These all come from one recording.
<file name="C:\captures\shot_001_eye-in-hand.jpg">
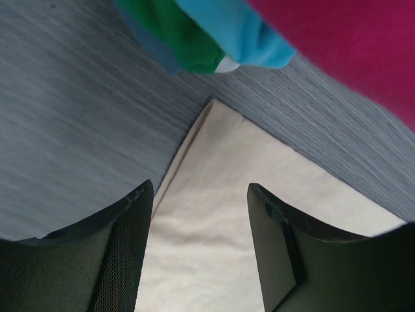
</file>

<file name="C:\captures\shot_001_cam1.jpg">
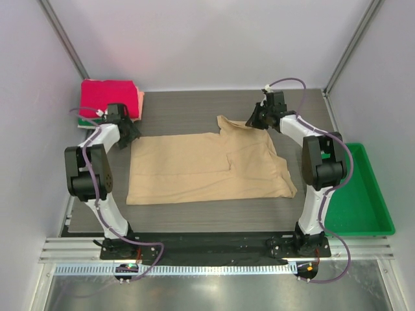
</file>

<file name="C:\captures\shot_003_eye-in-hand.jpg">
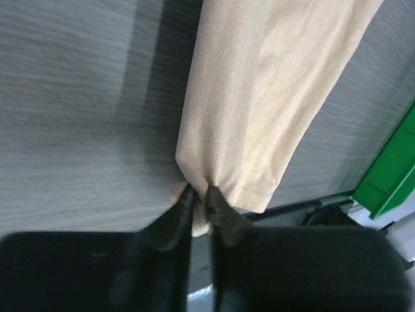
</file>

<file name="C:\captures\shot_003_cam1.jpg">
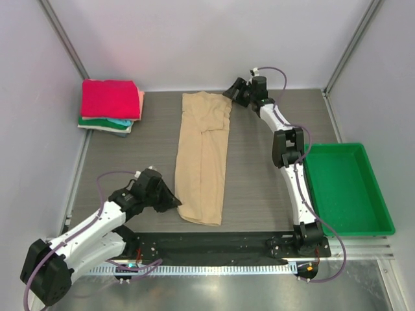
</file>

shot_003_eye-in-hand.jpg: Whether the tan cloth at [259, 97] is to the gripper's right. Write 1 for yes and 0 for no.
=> 1
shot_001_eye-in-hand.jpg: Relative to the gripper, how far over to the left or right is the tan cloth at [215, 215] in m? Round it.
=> 0.01 m to the right
